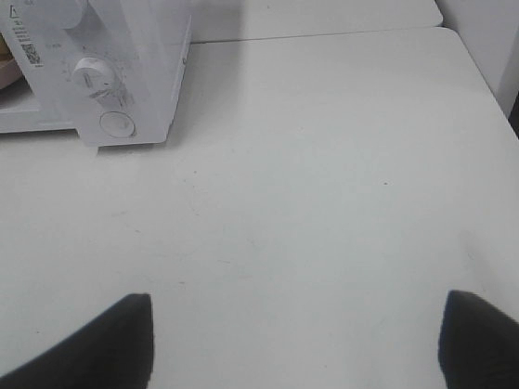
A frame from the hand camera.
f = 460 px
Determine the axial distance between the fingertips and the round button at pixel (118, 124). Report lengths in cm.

40.6 centimetres from the fingertips.

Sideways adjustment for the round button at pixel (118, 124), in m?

Probably 0.185 metres left.

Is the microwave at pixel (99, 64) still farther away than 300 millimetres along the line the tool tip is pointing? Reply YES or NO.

YES

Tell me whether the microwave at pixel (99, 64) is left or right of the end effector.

Left, as far as I can tell.

